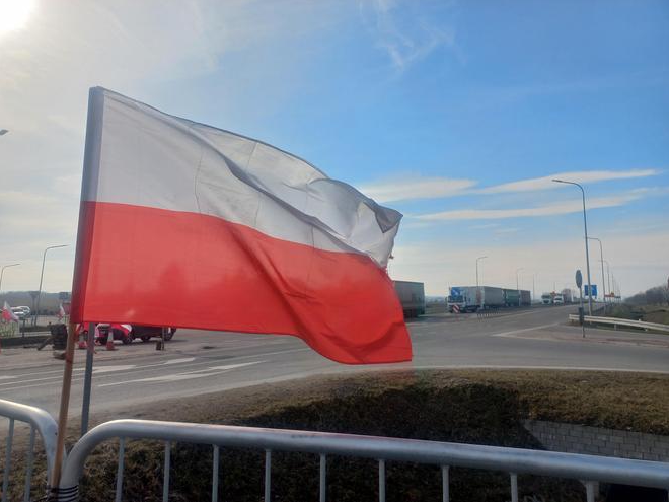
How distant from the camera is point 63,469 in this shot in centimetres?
273

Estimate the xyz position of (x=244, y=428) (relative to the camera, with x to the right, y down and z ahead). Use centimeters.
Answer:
(-42, 84, 261)

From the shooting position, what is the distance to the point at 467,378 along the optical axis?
10393 mm

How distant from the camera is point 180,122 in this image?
3.69m

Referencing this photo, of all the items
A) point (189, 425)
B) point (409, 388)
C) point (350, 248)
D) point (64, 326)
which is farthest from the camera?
point (64, 326)

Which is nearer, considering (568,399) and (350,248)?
(350,248)

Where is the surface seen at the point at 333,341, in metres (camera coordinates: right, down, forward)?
(0.00, 0.59, 3.65)

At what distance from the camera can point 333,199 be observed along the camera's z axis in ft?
13.7

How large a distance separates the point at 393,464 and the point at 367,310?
4600 mm

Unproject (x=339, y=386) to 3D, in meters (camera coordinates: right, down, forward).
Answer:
(0.08, 2.39, 9.73)

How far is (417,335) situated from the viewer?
1157 inches

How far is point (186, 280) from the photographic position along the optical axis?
11.4 ft

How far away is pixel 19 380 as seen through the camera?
13.8 metres

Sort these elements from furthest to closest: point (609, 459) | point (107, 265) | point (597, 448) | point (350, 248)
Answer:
point (597, 448) > point (350, 248) > point (107, 265) > point (609, 459)

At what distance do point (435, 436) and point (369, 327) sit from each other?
19.2 feet

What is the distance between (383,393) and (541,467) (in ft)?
24.3

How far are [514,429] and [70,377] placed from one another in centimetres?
767

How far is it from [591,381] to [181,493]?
790cm

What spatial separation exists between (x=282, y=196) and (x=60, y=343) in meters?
22.3

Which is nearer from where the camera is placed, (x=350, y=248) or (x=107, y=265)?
(x=107, y=265)

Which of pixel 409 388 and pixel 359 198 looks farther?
pixel 409 388

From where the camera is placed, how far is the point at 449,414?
9.23m

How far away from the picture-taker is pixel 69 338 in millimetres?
2973
